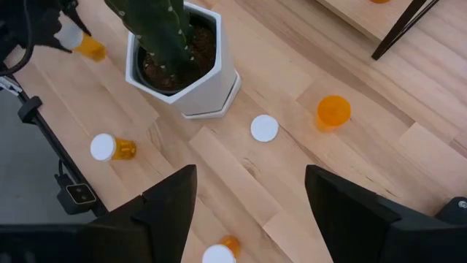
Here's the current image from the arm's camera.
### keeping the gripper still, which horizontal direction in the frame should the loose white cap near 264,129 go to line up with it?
Left

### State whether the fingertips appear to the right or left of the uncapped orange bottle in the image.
Left

